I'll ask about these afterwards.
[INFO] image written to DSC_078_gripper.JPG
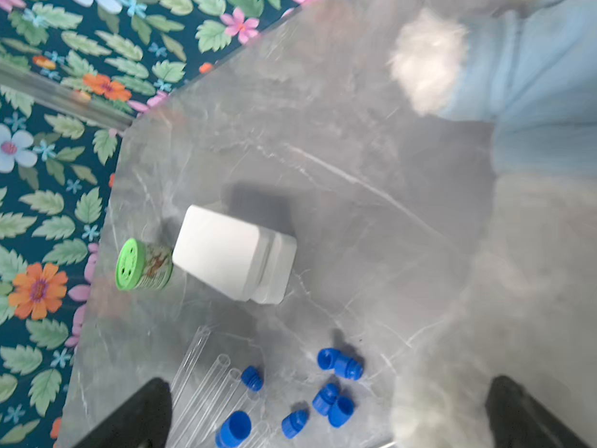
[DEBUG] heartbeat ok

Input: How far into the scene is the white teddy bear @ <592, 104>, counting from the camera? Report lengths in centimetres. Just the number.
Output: 13.8
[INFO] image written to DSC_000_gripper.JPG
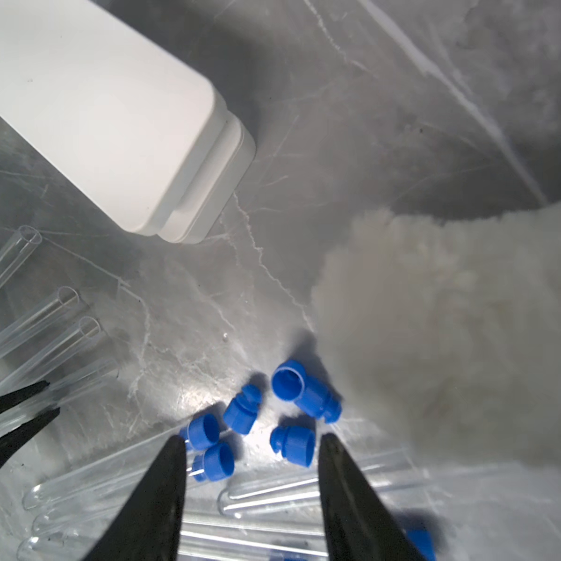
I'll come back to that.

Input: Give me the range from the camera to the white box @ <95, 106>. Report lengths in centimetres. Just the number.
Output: 13.6
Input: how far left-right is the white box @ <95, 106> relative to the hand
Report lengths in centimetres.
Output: 6.5 left
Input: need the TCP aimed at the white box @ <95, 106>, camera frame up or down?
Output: up
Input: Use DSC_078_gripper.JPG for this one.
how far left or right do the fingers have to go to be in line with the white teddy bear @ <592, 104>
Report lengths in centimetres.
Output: 11.4 right
